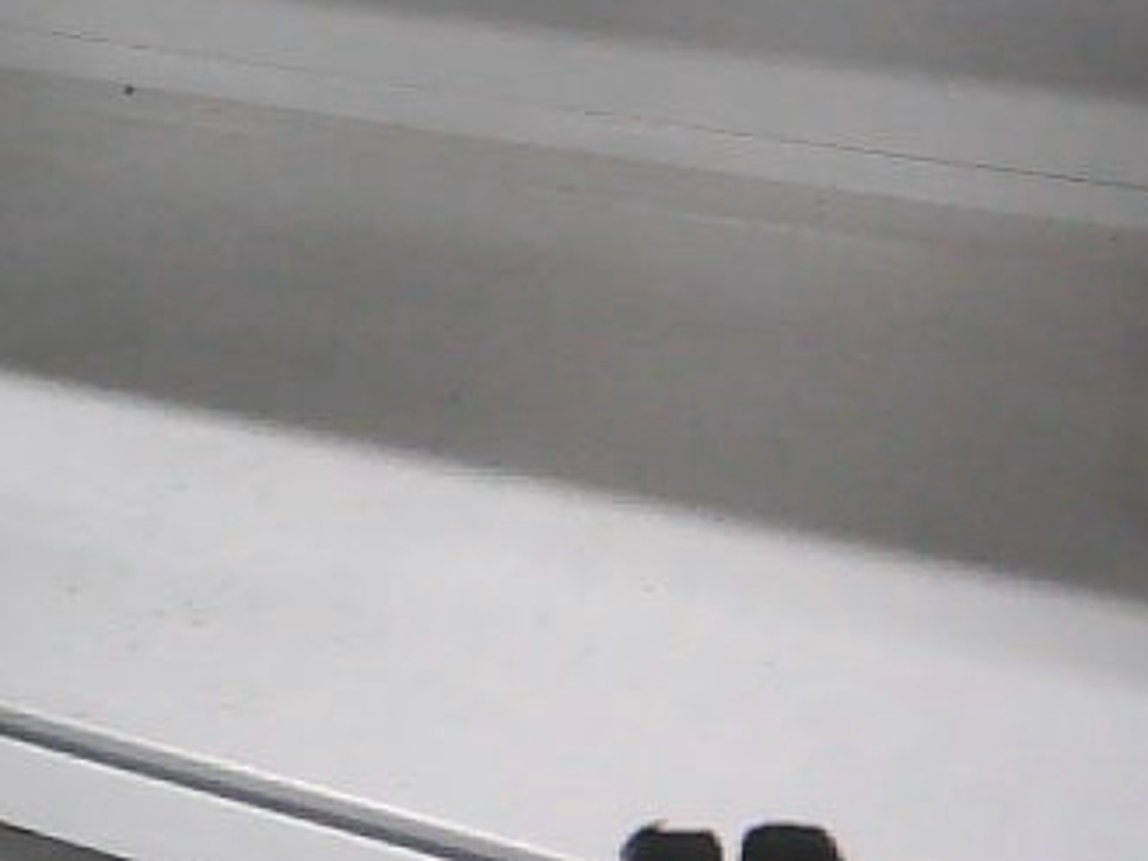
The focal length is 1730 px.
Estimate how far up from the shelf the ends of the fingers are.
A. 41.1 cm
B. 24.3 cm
B
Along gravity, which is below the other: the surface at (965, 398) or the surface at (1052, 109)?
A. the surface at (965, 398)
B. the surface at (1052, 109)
A
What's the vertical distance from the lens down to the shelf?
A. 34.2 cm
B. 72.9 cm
A
